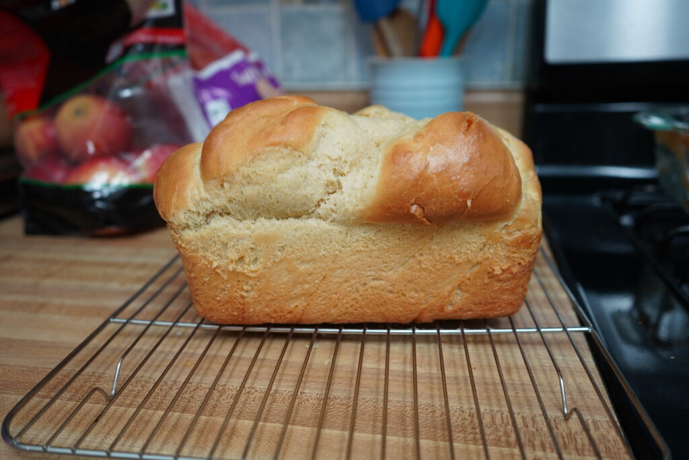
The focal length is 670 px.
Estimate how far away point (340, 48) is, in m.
0.781
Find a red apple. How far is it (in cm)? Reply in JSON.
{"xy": [91, 127], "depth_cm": 65.3}
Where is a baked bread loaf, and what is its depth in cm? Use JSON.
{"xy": [352, 217], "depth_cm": 45.2}
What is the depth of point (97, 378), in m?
0.449
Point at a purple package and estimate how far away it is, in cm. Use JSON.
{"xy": [232, 85], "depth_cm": 70.8}
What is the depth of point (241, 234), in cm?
46.2
